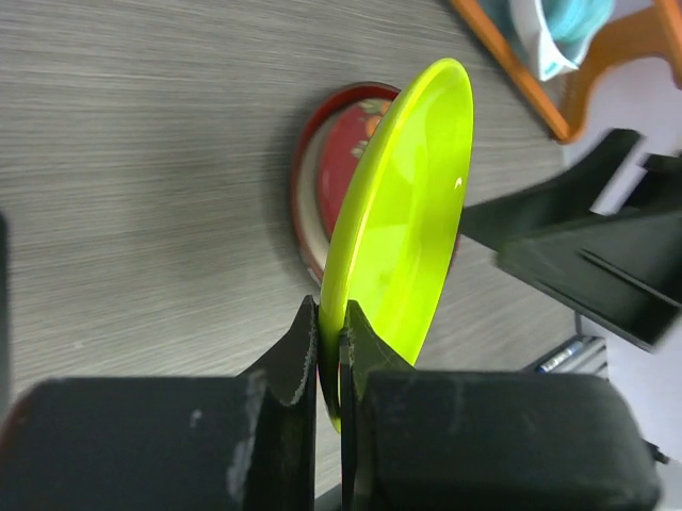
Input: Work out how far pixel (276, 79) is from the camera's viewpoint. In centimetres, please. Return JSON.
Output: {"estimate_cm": 31.6}
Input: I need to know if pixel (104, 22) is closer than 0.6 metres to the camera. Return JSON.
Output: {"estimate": true}
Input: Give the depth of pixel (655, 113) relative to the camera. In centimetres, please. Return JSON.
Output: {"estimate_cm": 57.3}
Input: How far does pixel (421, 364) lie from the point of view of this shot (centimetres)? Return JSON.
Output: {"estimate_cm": 41.9}
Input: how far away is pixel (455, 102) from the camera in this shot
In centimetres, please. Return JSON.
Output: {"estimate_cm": 18.1}
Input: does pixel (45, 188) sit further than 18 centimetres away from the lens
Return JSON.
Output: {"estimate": true}
